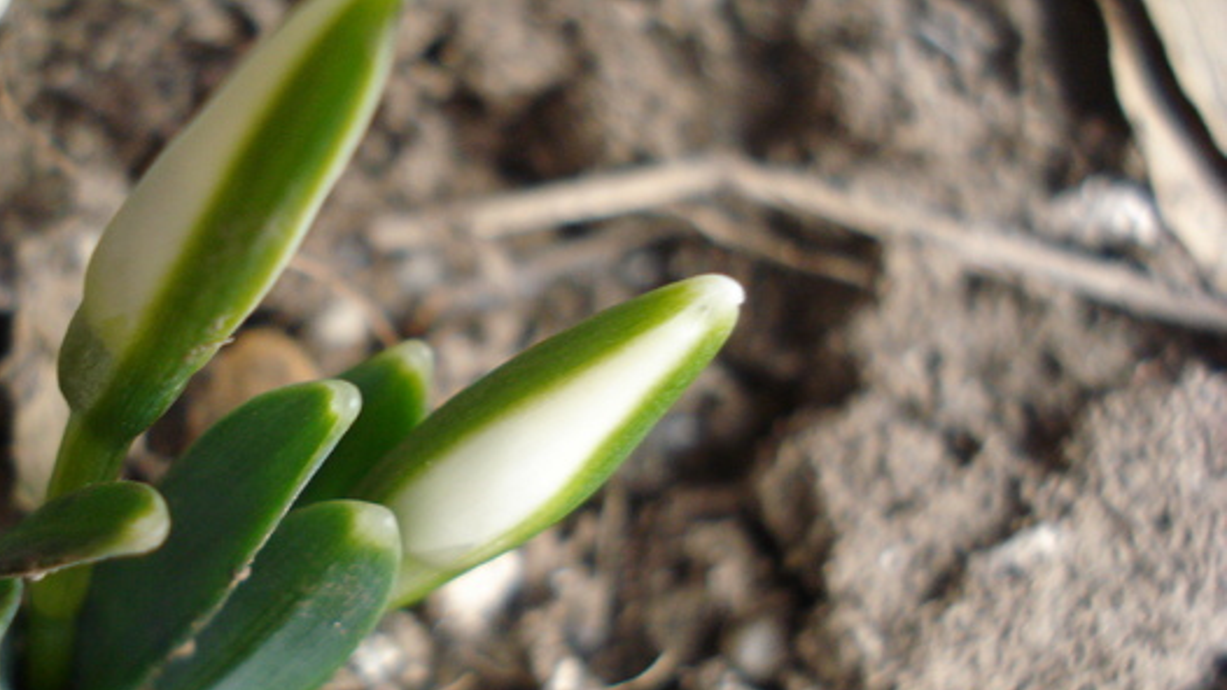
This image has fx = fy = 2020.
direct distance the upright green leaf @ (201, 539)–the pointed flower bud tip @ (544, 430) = 1.9 centimetres
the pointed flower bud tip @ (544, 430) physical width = 0.7 centimetres
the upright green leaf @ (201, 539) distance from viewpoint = 10.3 centimetres
